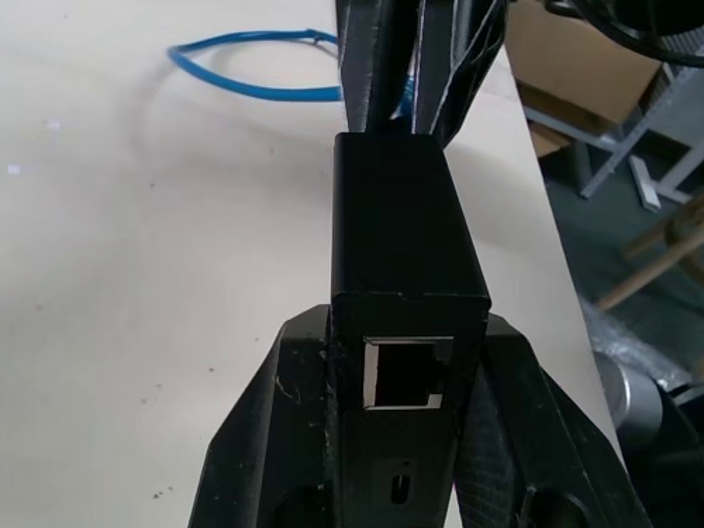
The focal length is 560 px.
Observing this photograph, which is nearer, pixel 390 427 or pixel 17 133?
pixel 390 427

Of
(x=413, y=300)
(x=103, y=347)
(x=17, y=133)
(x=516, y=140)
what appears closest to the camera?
(x=413, y=300)

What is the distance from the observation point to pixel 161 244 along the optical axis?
0.742 ft

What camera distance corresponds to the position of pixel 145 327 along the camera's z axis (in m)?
0.199

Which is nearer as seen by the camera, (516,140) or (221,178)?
(221,178)

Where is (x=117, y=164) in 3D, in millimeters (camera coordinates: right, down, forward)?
(-105, -45, 247)

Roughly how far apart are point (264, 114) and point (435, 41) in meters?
0.220

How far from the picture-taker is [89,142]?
250 mm

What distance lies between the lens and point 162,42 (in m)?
0.319

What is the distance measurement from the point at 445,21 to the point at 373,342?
60mm

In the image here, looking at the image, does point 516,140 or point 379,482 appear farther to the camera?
point 516,140

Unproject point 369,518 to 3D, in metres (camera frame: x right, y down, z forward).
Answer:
(0.003, 0.041, 0.088)

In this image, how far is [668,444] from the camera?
0.380 meters

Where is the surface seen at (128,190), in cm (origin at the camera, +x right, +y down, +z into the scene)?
(-9.7, -3.2, 23.9)

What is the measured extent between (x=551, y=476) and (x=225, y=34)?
34.5 centimetres

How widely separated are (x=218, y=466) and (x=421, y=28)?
0.258 feet

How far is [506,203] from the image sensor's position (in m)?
0.317

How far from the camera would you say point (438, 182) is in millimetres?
89

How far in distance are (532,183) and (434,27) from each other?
0.863ft

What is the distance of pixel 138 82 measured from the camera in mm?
289

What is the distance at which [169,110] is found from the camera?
0.281 m

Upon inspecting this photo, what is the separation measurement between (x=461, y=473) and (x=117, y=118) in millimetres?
247

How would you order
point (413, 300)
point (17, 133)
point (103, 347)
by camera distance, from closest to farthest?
1. point (413, 300)
2. point (103, 347)
3. point (17, 133)
